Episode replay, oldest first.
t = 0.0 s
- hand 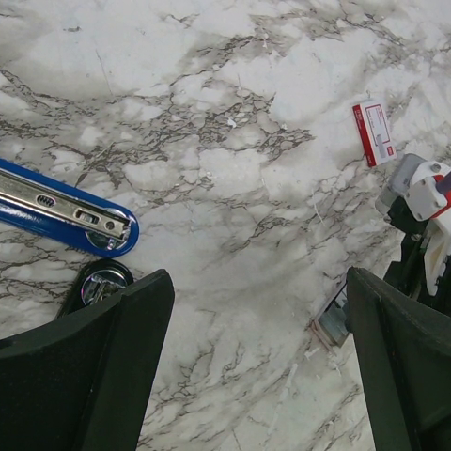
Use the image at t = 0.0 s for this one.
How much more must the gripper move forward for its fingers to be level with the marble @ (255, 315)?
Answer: 66 mm.
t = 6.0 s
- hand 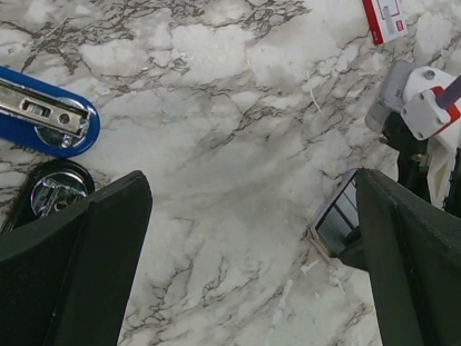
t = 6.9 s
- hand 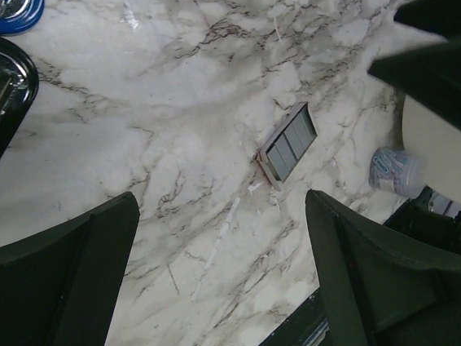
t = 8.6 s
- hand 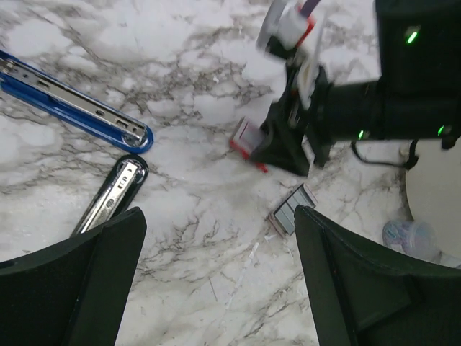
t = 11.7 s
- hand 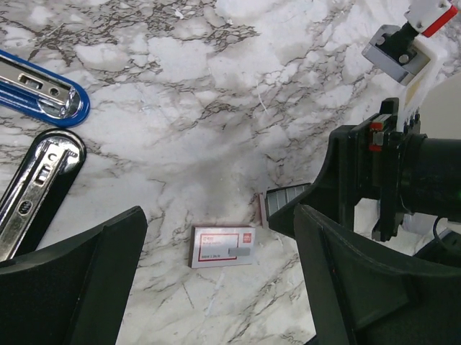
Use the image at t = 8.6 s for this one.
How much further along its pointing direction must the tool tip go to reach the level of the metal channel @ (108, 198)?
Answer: 88 mm forward.
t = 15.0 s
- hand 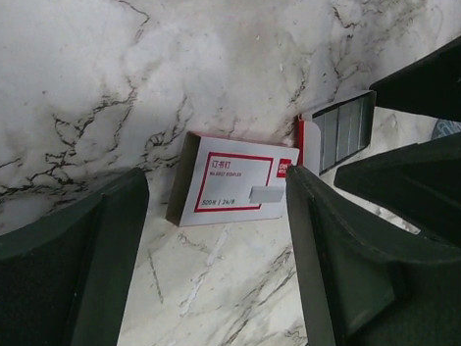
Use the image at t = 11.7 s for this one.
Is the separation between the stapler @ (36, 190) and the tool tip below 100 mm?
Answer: No
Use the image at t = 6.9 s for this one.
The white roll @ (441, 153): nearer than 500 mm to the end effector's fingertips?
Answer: Yes
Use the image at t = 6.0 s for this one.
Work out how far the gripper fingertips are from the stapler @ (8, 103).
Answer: About 140 mm straight-line.
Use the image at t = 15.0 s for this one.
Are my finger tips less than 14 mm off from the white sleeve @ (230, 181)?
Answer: No
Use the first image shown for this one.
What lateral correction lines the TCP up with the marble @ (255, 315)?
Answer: Best guess: 11 mm to the left.
